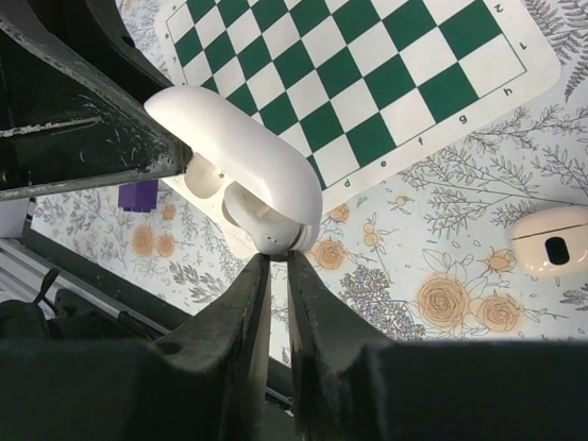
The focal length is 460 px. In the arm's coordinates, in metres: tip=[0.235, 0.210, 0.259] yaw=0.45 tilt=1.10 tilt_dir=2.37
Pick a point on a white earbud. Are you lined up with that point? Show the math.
White earbud: pixel (278, 234)
Where the gripper would land if lowered vertically: (462, 261)
Error right in the picture ≈ 0.006 m (measured in the arm's xy plane; from this camera angle, the point appears left of the landing spot)
Error up in the picture ≈ 0.009 m
Picture right, in the arm's axes = (cos(yaw), sin(yaw)) = (cos(0.45), sin(0.45)) = (0.900, 0.435)
Picture up, in the arm's axes = (-sin(yaw), cos(yaw)) = (-0.435, 0.900)
Move = error right * picture right + error up * picture up = 0.006 * (0.900, 0.435) + 0.009 * (-0.435, 0.900) = (0.001, 0.011) m
Target = tip + move = (0.235, 0.210) + (0.001, 0.011) = (0.236, 0.221) m
Length of the move = sqrt(0.001^2 + 0.011^2) = 0.011 m
Lined up (within 0.02 m)? 0.011 < 0.02, so yes
